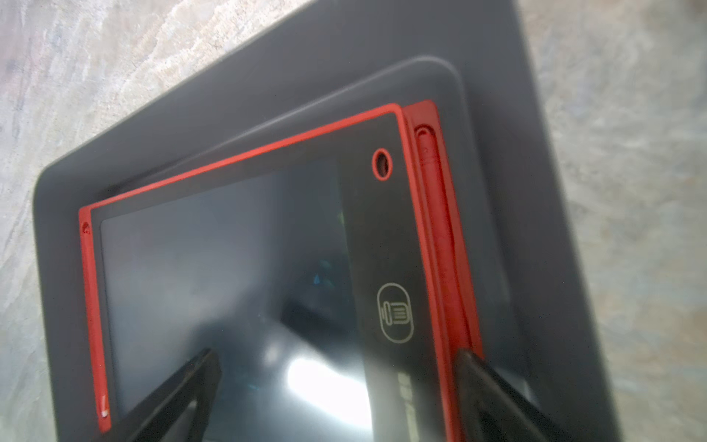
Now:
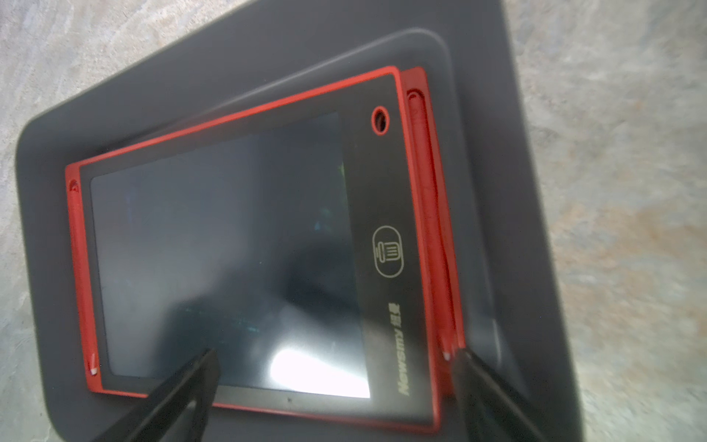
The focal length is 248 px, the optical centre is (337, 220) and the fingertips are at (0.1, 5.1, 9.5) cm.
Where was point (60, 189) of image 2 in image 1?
[74, 231]
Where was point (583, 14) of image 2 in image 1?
[618, 70]
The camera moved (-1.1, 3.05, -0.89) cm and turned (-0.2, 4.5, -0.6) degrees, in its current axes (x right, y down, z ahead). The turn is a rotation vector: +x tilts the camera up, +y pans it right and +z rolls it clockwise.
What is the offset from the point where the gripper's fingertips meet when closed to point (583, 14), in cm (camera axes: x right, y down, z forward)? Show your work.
Match in image 1: (618, 70)
Lens distortion: small
Corrected for the turn = (618, 70) rotated by (0.2, -4.5, 0.6) degrees = (579, 83)
Parallax in y = 83 - 14 = 69 px
Pixels from centre = 83 - 220 = -137 px
Depth = (focal length · move down - pixels from centre · move ahead) / parallax = (248 · 3.05 - (-137) · (-0.89)) / 69 = (756.4 - 121.93) / 69 = 634.47 / 69 = 9.2 cm
Right of the camera ≈ 9.2 cm
Down from the camera ≈ -7.1 cm
Offset = (right, down, depth) - fingertips = (9.2, -7.1, 9.2) - (0.1, 5.1, 9.5) = (9.1, -12.2, -0.3) cm
Between the fingers? no
